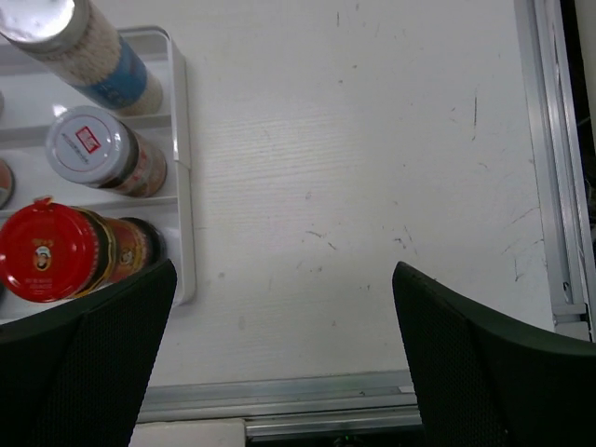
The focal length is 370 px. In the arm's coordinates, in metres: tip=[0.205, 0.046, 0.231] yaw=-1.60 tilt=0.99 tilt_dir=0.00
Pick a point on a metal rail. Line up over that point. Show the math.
Metal rail: at (372, 400)
Spot straight below the gripper: (301, 266)
Offset right in the image ≈ 0.074 m
Offset up in the image ≈ -0.136 m
Image right, in the arm's axes = (cos(yaw), sin(yaw)) = (cos(-1.60), sin(-1.60)) = (-0.029, -1.000)
Image up, in the arm's axes = (-sin(yaw), cos(yaw)) = (1.000, -0.029)
Move = offset right × image right + offset up × image up = 0.074 × (-0.029, -1.000) + (-0.136) × (1.000, -0.029) = (-0.138, -0.070) m
Goal = tip + move = (0.205, 0.046) + (-0.138, -0.070) = (0.067, -0.024) m
Length of the move = √((-0.138)² + (-0.070)²) = 0.155 m
Lined up before moving (within 0.02 m)? 0.155 ≥ 0.02, so no
